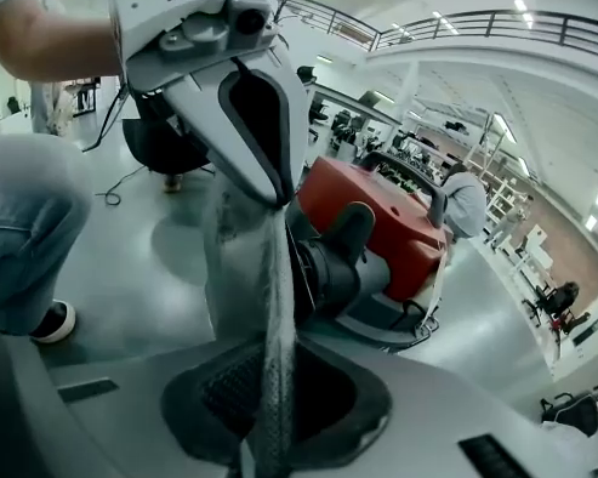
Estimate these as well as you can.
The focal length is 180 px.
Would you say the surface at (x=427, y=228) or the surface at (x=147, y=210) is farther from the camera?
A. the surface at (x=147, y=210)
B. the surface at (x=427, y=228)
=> A. the surface at (x=147, y=210)
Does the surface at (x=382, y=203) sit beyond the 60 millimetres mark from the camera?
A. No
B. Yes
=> B. Yes
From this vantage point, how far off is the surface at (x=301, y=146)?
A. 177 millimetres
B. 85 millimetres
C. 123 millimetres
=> C. 123 millimetres
